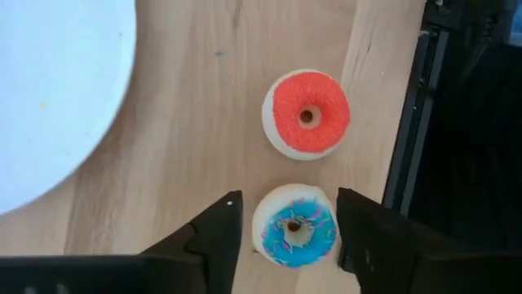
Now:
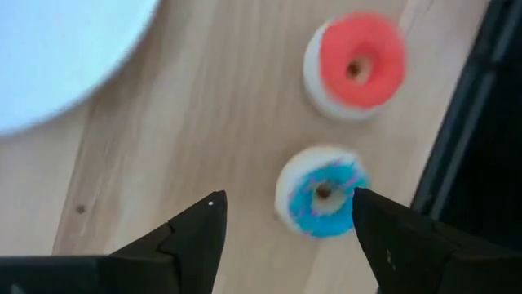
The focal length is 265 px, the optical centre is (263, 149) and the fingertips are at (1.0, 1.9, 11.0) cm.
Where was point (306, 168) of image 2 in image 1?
[275, 207]
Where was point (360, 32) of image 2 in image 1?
[305, 87]
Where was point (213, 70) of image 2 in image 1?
[184, 129]
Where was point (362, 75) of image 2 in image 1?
[314, 122]
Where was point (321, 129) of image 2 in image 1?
[286, 169]
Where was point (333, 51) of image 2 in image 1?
[286, 106]
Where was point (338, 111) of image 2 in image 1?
[298, 155]
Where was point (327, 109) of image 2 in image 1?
[288, 153]
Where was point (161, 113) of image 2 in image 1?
[143, 172]
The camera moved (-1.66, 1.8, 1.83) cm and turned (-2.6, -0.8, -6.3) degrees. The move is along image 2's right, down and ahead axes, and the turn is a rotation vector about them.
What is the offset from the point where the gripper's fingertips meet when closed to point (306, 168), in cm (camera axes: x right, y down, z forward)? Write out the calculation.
In image 1: (275, 207)
Lens distortion: small
Corrected for the turn = (275, 207) rotated by (2.6, 0.8, 6.3) degrees = (273, 196)
Shift in x = 273 - 306 = -33 px
Pixels from centre = 273 - 263 = 10 px
Depth = (focal length · move right - pixels from centre · move ahead) / shift = (265 · (-1.66) - 10 · 1.83) / (-33) = (-439.9 - 18.3) / (-33) = -458.2 / (-33) = 13.9 cm
Right of the camera = (x - centre x) · depth / focal length = (306 - 263) · 13.9 / 265 = 2.3 cm
Down from the camera = (y - centre y) · depth / focal length = (168 - 149) · 13.9 / 265 = 1.0 cm
From the fingertips = (right, down, depth) - fingertips = (2.3, 1.0, 13.9) - (1.0, 1.9, 11.0) = (1.3, -0.9, 2.9) cm
Is that point where the fingertips would close? no
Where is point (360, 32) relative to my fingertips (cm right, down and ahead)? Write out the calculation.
In image 1: (305, 87)
Lens distortion: small
Corrected for the turn = (305, 87) rotated by (2.6, 0.8, 6.3) degrees = (317, 79)
Shift in y = 79 - 32 = 47 px
Pixels from centre = 79 - 149 = -70 px
Depth = (focal length · move down - pixels from centre · move ahead) / shift = (265 · 1.8 - (-70) · 1.83) / 47 = (477 - (-128.1)) / 47 = 605.1 / 47 = 12.9 cm
Right of the camera = (x - centre x) · depth / focal length = (360 - 263) · 12.9 / 265 = 4.7 cm
Down from the camera = (y - centre y) · depth / focal length = (32 - 149) · 12.9 / 265 = -5.7 cm
From the fingertips = (right, down, depth) - fingertips = (4.7, -5.7, 12.9) - (1.0, 1.9, 11.0) = (3.7, -7.6, 1.9) cm
Is that point where the fingertips would close? no
